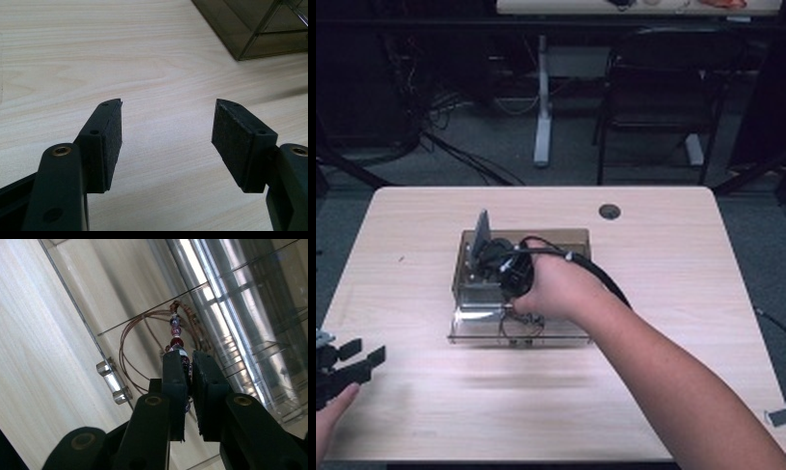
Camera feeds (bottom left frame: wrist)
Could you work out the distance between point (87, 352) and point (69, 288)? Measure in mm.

My estimate is 69 mm.

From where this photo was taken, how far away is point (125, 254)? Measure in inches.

8.9 in.

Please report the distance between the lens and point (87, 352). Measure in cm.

Estimated at 23.5 cm.

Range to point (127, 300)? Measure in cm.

It's 23.2 cm away.

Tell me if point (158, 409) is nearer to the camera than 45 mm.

No

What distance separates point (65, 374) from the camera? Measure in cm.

23.6 cm or so.

